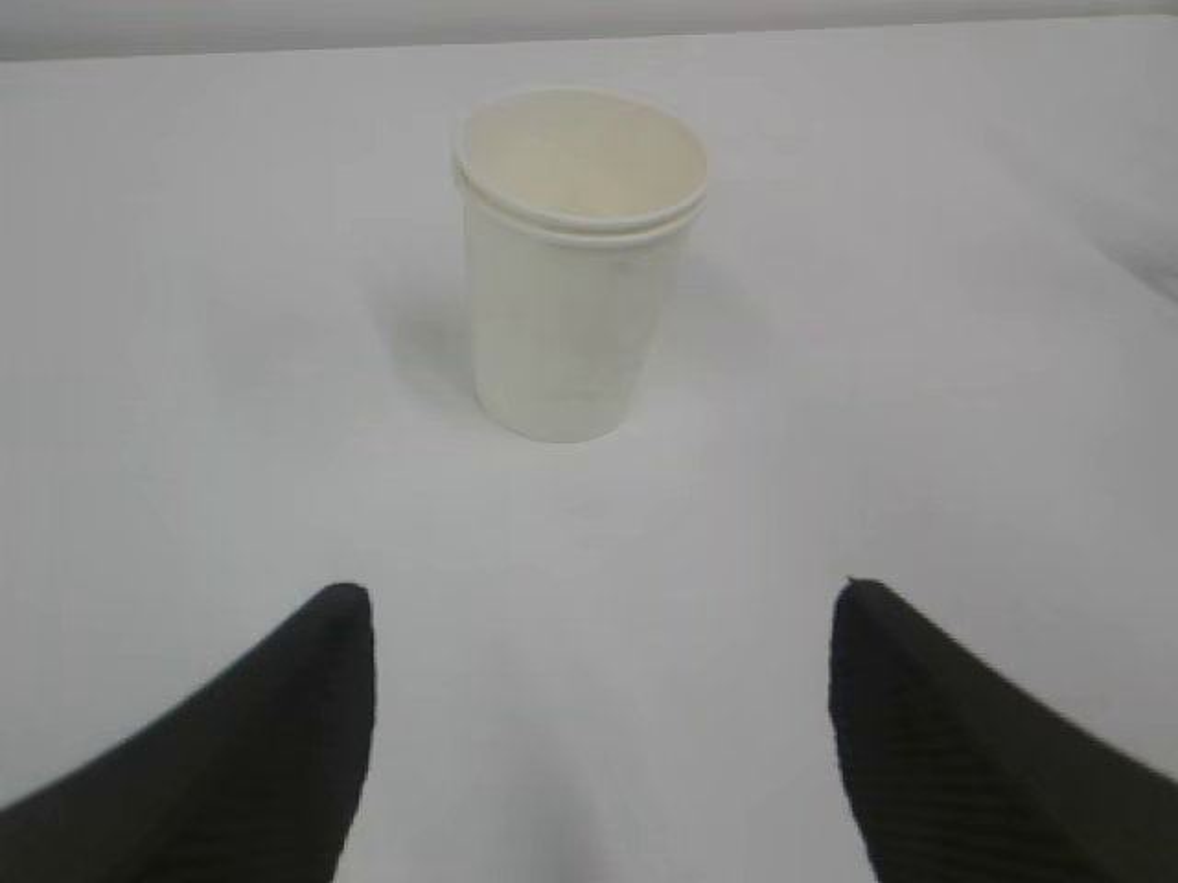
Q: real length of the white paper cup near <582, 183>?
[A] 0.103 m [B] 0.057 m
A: A
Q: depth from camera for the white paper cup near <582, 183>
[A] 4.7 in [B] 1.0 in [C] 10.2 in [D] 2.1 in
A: C
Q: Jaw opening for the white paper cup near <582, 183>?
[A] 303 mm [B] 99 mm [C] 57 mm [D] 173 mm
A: C
